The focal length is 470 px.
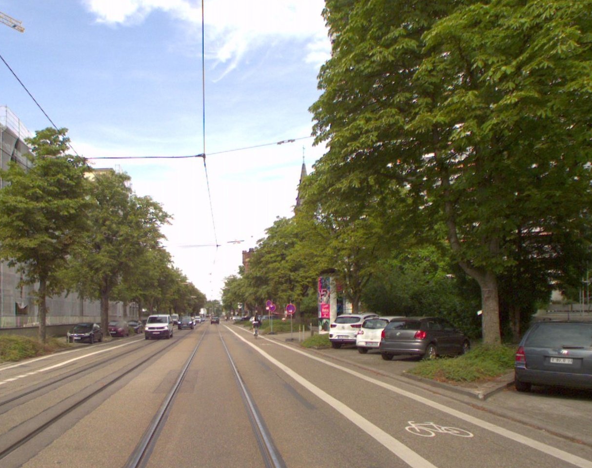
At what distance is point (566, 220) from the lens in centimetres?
1843

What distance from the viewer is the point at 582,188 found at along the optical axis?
16940mm

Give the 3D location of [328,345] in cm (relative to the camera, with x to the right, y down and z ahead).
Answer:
(146, 535, 2323)

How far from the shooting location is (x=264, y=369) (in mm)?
13417

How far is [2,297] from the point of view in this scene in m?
40.4

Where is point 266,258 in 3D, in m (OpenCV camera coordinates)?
(-3.04, 2.25, 44.59)

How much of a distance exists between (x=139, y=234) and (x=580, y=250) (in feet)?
84.2

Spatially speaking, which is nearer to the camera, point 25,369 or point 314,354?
point 25,369

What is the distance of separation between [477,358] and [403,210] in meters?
7.21

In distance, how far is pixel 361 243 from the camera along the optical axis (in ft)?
84.6

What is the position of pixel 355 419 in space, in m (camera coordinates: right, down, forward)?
(0.84, 2.66, 6.88)

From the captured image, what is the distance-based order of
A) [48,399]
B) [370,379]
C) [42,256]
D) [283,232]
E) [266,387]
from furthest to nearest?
[283,232], [42,256], [370,379], [266,387], [48,399]

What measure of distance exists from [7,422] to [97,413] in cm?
134

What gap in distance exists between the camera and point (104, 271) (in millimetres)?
30970

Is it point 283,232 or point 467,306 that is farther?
point 283,232

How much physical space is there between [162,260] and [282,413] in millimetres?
59878

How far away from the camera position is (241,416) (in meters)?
6.86

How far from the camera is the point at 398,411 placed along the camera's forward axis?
775 cm

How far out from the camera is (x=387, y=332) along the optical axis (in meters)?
16.2

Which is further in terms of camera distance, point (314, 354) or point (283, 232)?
point (283, 232)

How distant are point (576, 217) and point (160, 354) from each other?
1552 cm

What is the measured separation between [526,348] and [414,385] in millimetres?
2380

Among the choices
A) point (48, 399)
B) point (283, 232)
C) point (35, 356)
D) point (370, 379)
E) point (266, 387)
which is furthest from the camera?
point (283, 232)
